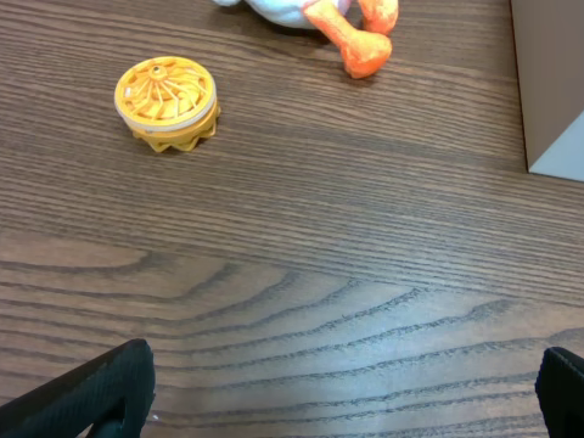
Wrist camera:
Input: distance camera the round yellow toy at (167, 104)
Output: 202 mm
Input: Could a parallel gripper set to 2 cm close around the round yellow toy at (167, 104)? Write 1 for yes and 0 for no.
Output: 0
